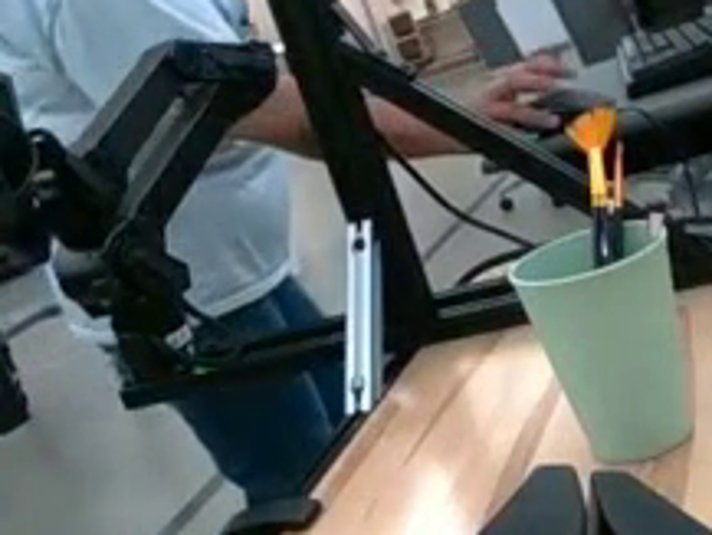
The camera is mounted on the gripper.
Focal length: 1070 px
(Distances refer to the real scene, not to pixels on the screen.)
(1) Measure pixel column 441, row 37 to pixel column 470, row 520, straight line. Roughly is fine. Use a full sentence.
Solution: From pixel column 441, row 37 to pixel column 470, row 520 it is 474 cm.
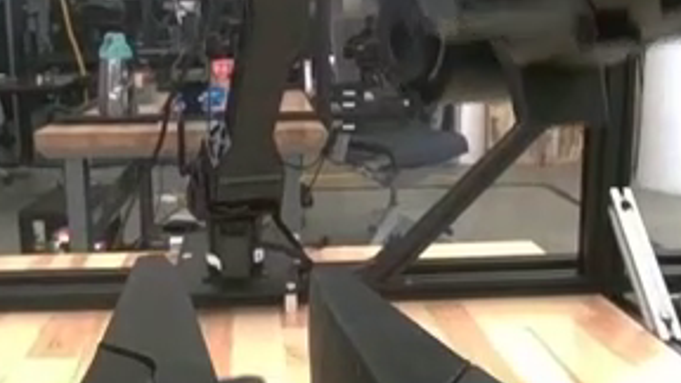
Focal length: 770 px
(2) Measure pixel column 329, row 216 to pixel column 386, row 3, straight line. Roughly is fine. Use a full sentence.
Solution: From pixel column 329, row 216 to pixel column 386, row 3 it is 314 cm.
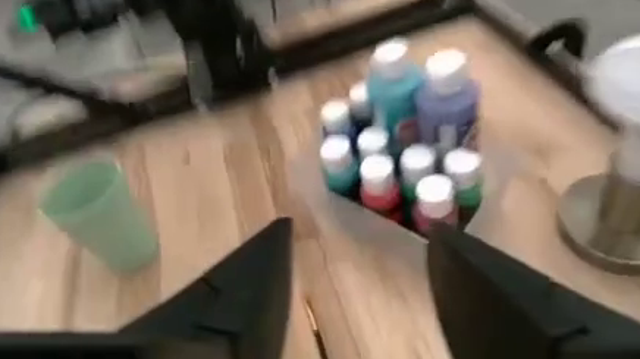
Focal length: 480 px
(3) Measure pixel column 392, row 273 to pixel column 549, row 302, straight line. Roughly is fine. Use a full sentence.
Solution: From pixel column 392, row 273 to pixel column 549, row 302 it is 38 cm.
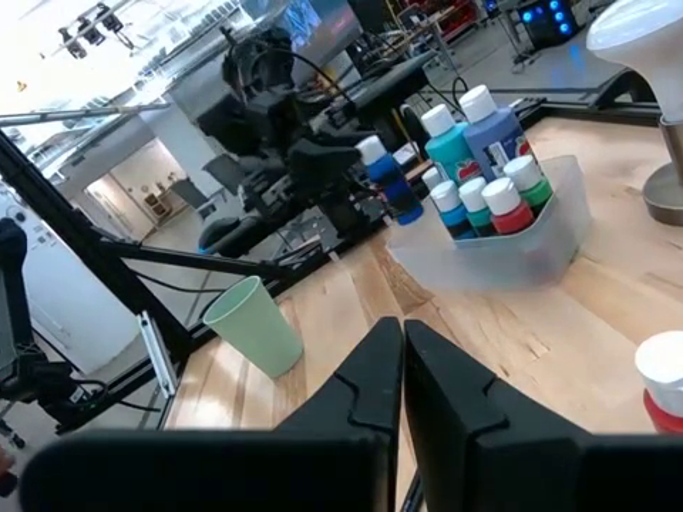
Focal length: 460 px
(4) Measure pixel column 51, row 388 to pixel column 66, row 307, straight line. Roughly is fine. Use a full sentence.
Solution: From pixel column 51, row 388 to pixel column 66, row 307 it is 346 cm.
